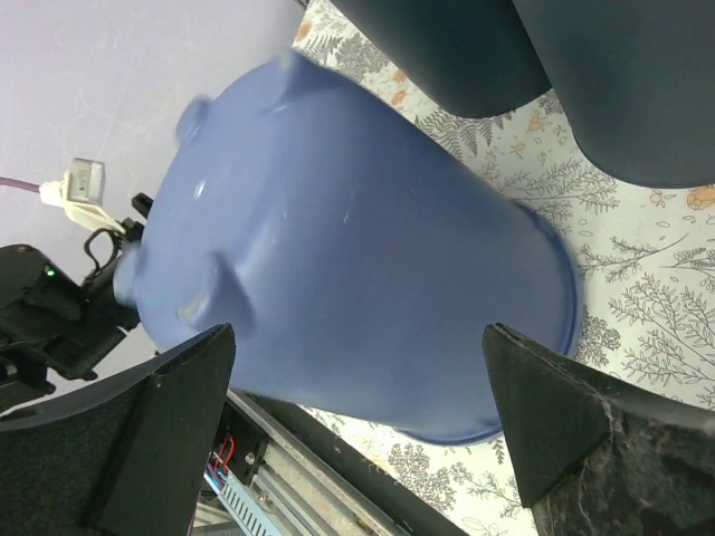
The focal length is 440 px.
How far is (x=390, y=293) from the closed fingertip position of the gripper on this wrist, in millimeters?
83

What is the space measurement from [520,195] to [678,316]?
171 millimetres

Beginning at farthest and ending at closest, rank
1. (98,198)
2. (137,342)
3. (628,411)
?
1. (137,342)
2. (98,198)
3. (628,411)

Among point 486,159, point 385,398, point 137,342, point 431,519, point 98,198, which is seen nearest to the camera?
point 385,398

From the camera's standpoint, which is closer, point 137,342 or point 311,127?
point 311,127

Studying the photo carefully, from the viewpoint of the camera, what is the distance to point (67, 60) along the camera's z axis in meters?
0.652

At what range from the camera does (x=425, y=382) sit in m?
0.271

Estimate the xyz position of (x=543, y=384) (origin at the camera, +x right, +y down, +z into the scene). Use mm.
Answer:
(42, 26, 100)

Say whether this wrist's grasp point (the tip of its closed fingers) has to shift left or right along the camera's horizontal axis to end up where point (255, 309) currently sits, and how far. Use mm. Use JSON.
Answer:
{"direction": "left", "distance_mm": 48}

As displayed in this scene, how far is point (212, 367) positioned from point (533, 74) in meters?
0.418

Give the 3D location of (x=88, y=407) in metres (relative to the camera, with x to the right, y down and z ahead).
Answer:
(-0.048, 0.023, 0.075)

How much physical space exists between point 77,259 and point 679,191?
0.816m

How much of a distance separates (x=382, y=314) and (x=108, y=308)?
0.254 m

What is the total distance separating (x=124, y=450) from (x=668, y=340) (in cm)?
35.4

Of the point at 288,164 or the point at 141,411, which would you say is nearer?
the point at 141,411

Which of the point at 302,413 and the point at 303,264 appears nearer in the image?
the point at 303,264

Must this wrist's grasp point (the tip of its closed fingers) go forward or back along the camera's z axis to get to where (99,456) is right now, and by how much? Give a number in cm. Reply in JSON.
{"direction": "back", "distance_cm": 7.7}

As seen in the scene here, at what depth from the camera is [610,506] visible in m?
0.074

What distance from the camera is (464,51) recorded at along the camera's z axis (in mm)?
390

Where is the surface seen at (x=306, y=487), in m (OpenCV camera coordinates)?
(-0.063, 0.247, 0.501)

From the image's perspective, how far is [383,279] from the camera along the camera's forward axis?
225 mm

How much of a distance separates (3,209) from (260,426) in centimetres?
50.0

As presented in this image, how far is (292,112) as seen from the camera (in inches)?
8.01

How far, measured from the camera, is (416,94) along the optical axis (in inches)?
22.05

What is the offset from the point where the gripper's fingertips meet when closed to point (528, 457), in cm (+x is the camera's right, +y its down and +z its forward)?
(4.3, 2.8, -4.0)

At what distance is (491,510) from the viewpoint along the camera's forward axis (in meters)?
0.362

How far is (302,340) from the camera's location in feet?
0.704
